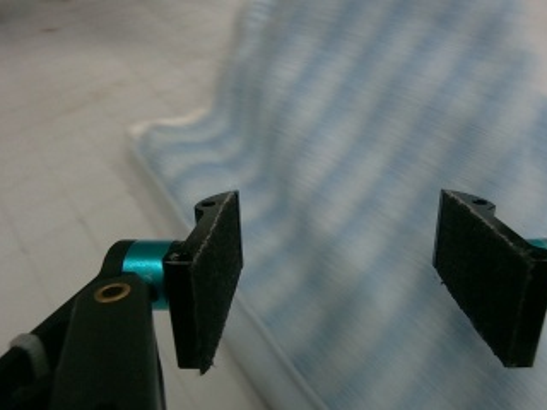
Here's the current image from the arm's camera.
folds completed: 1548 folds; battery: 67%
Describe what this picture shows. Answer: The two black jaws of an open gripper, with teal parts behind them, are held above a blue and white cloth lying on a pale surface.
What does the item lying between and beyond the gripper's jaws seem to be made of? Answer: It seems to be made of woven fabric.
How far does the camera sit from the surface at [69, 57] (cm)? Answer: approximately 25.6 cm
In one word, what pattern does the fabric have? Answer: Striped
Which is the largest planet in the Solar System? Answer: Jupiter
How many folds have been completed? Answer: 1548 folds
